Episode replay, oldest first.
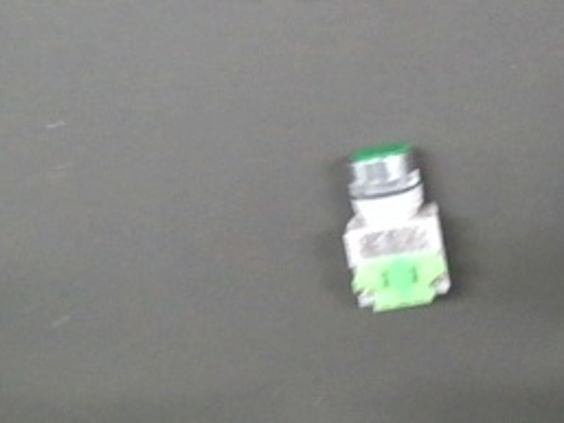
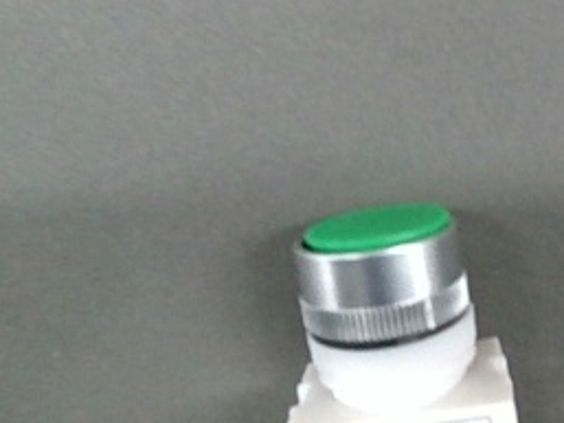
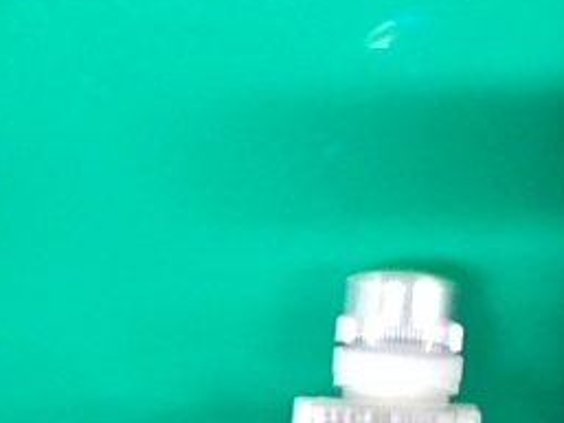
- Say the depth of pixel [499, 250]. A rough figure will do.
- 19 centimetres.
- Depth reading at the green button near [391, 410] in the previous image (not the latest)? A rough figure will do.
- 13 centimetres.
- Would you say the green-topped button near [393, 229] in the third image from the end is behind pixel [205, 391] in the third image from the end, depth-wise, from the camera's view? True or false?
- False.
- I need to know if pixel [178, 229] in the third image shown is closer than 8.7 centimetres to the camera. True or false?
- False.
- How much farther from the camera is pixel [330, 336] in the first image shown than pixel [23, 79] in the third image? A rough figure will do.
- 18 centimetres.
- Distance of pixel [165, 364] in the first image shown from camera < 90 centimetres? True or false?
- True.
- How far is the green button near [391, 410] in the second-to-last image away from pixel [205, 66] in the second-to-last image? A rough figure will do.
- 7 centimetres.
